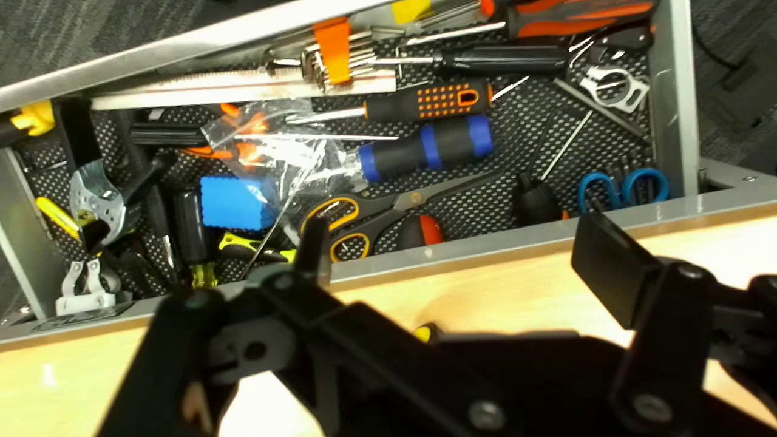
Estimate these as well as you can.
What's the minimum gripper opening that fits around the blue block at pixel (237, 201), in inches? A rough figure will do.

2 inches

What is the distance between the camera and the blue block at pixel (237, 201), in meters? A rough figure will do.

0.39 meters

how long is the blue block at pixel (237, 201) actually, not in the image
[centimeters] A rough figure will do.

7 centimeters

